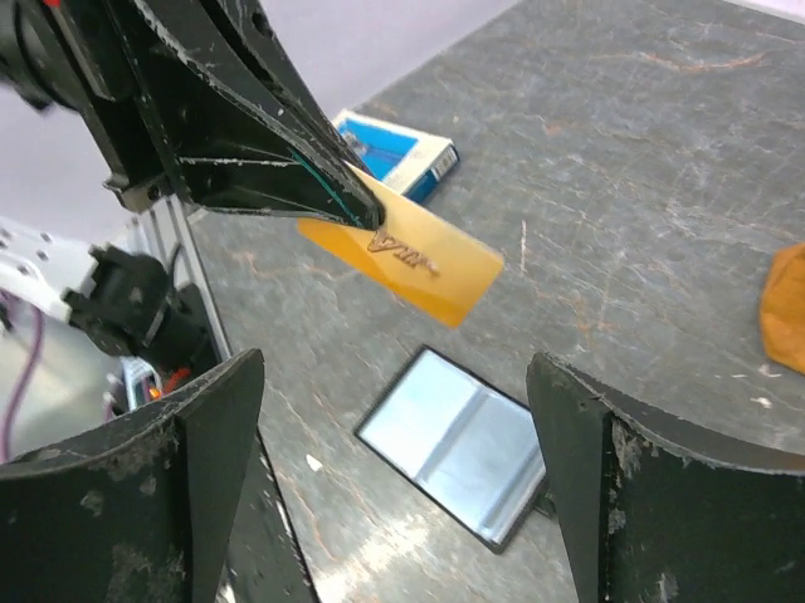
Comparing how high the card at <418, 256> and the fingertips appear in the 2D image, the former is higher.
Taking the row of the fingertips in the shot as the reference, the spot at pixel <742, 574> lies below it.
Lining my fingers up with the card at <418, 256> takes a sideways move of 10 mm to the right.
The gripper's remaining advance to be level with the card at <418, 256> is 58 mm.
